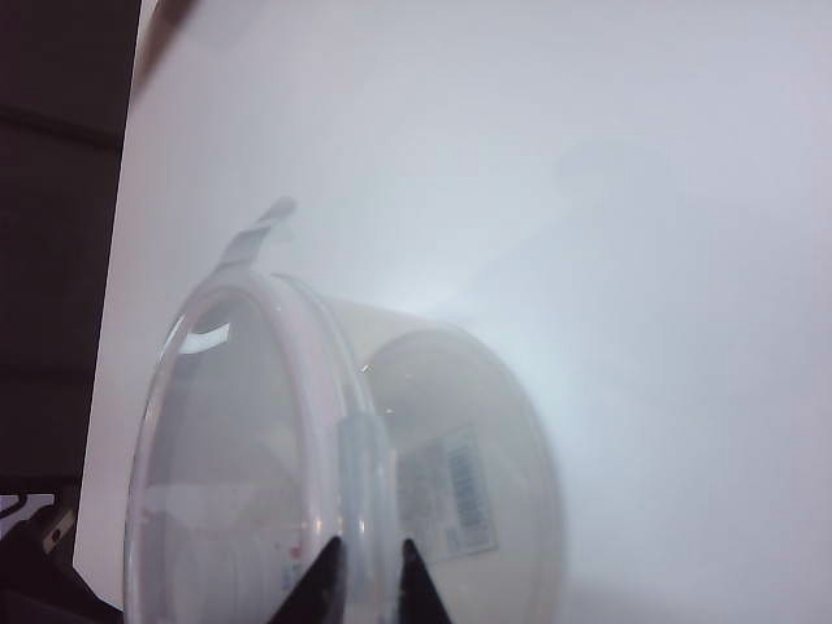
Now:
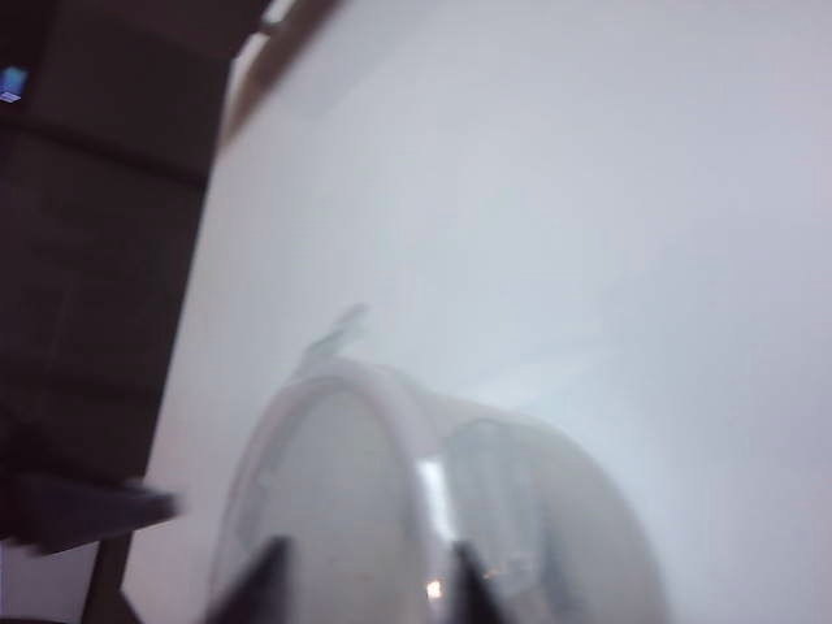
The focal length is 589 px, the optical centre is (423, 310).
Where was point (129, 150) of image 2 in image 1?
[42, 115]
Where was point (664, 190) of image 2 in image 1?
[573, 69]
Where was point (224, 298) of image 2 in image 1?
[147, 252]
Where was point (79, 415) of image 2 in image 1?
[17, 399]
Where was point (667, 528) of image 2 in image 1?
[585, 405]
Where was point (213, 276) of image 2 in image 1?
[135, 231]
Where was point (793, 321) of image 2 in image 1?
[698, 182]
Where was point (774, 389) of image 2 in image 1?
[681, 252]
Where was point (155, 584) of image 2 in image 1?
[103, 550]
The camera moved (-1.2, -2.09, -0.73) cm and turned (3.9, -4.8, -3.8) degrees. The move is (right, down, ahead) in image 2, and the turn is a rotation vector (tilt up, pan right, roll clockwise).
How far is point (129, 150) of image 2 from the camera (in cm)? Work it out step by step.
Match in image 1: (42, 115)
Lens distortion: small
Without the rotation = (42, 115) rotated by (-3.9, 4.8, 3.8) degrees = (127, 145)
Shift in y = 145 - 150 = -5 px, too small to triangulate
Depth ≈ 277.7 cm
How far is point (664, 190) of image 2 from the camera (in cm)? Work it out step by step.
Match in image 1: (573, 69)
Lens distortion: small
Without the rotation = (573, 69) rotated by (-3.9, 4.8, 3.8) degrees = (637, 121)
Shift in y = 121 - 190 = -69 px
Pixels from centre = 121 - 310 = -189 px
Depth = (focal length × move down - pixels from centre × move ahead) / shift = (589 × (-2.09) - (-189) × (-0.73)) / (-69) = (-1231.01 - 137.97) / (-69) = -1368.98 / (-69) = 19.8 cm
